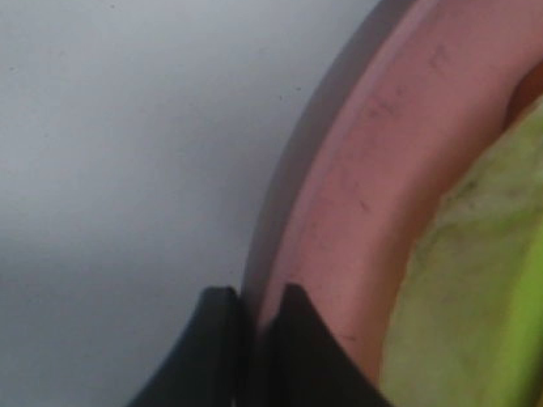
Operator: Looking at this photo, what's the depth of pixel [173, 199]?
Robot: 25.9 cm or so.
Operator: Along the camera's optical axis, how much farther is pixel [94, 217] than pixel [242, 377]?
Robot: by 14.3 cm
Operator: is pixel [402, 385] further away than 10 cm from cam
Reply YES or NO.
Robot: YES.
